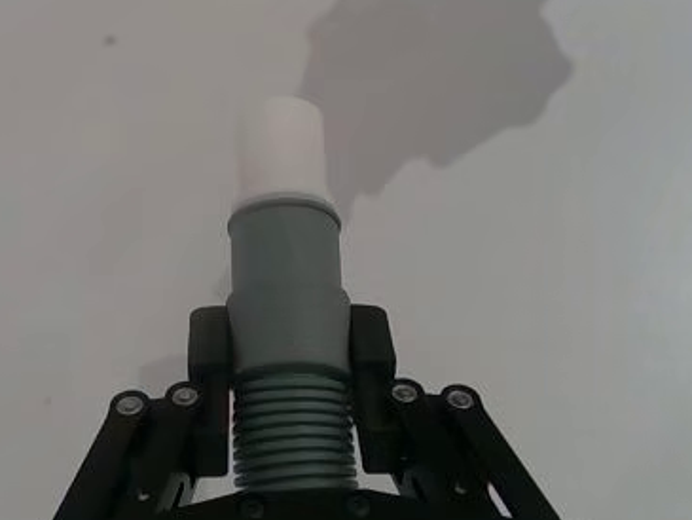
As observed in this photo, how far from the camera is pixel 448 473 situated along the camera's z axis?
0.127 metres

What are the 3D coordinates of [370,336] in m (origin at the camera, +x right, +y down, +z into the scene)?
(0.005, 0.015, 0.153)

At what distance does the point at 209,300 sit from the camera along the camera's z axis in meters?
0.251

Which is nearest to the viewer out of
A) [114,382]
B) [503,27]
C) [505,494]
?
[505,494]

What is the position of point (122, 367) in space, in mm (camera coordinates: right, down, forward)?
(-74, 35, 239)

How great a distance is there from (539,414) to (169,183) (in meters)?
0.150

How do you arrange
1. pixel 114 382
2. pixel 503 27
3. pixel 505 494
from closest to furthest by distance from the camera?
1. pixel 505 494
2. pixel 114 382
3. pixel 503 27

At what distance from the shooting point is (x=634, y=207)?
10.84 inches

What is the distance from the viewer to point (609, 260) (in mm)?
266

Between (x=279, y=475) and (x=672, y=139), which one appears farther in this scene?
(x=672, y=139)

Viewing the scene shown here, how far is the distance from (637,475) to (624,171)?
108 mm

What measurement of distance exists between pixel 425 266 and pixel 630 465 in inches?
3.43

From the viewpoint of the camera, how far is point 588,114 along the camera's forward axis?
29.3 centimetres

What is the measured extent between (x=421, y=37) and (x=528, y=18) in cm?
4.5

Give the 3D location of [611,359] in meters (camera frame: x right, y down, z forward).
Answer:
(0.084, 0.032, 0.250)

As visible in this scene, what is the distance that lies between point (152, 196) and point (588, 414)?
0.164 metres

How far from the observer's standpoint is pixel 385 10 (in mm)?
313

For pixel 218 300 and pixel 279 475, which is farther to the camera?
pixel 218 300

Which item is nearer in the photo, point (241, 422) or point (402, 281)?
point (241, 422)

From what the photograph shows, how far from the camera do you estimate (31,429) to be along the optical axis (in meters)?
0.229

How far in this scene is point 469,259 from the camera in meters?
0.263

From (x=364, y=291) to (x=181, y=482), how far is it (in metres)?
0.136

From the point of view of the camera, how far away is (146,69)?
0.295 meters
